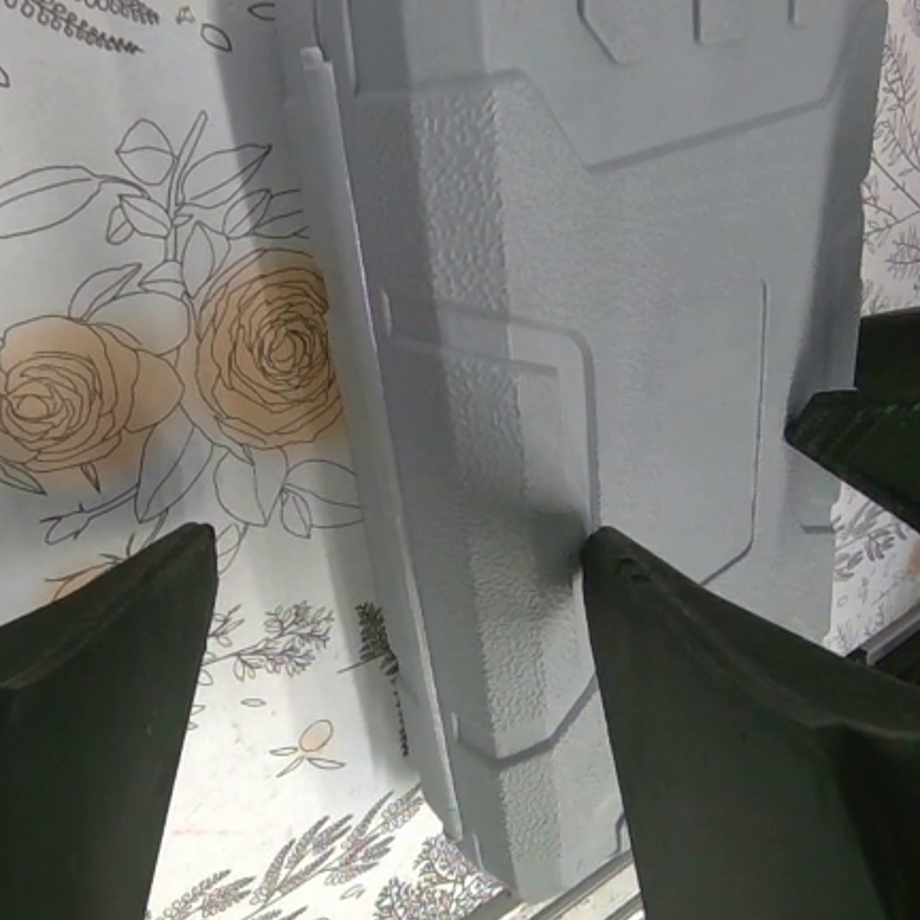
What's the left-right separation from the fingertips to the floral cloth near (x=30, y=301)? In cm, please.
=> That's 5.6 centimeters left.
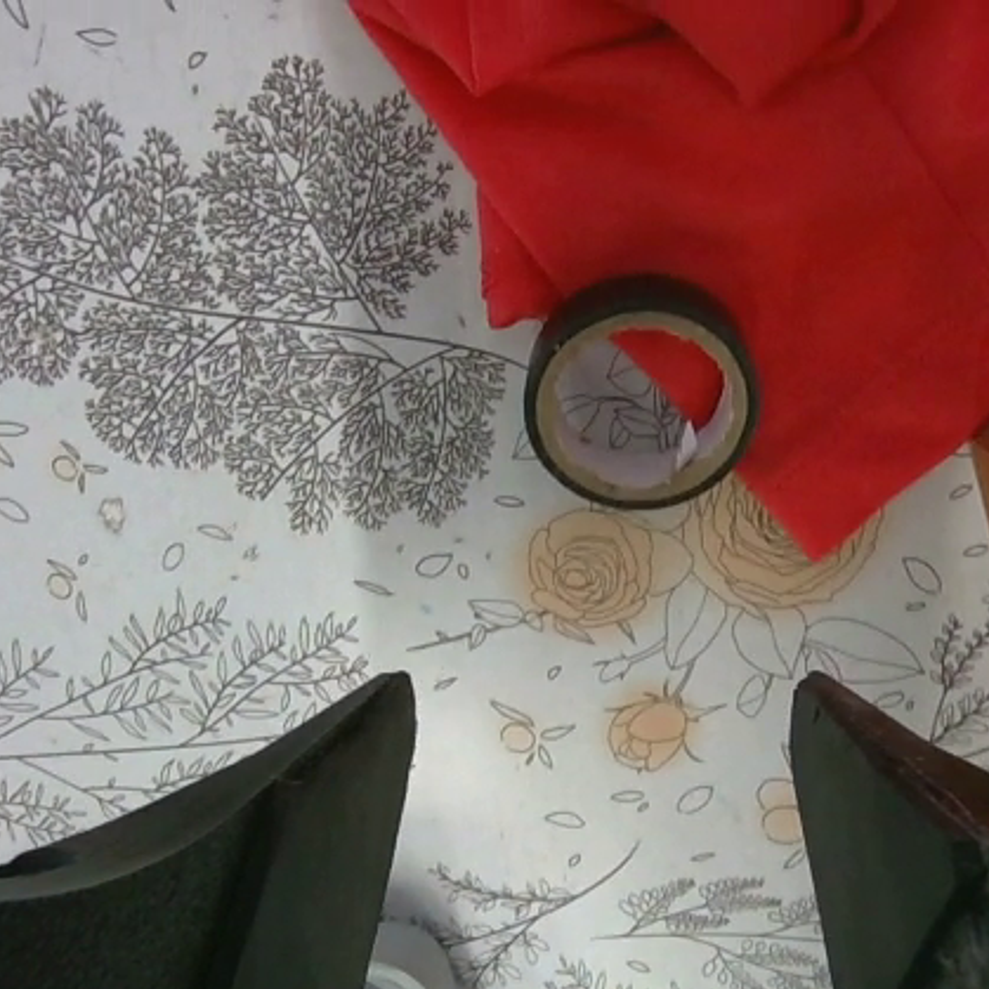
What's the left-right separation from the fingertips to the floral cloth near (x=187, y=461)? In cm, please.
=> That's 8.9 centimeters left.
